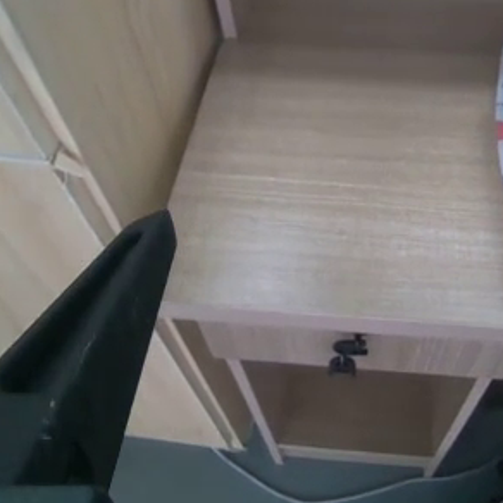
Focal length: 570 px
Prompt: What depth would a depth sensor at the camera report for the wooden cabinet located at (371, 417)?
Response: About 991 mm.

